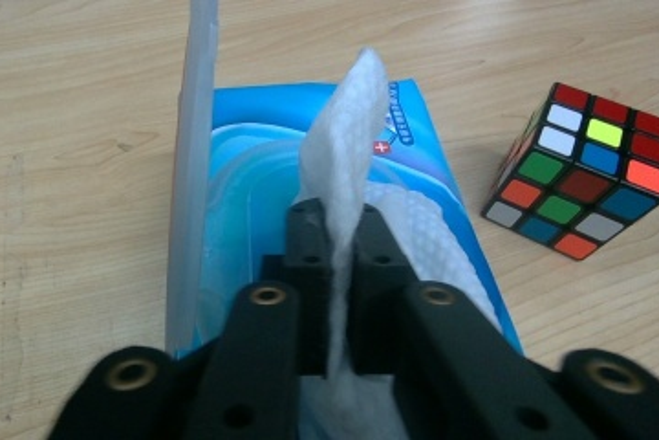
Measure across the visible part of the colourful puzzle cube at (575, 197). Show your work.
Real size ≈ 7.8 cm
Endpoints: (553, 250), (617, 102)
Size in the image = √((617 - 553)² + (250 - 102)²) = 161 px
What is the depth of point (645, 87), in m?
0.292
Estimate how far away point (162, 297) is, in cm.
19.2
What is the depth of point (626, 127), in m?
0.185
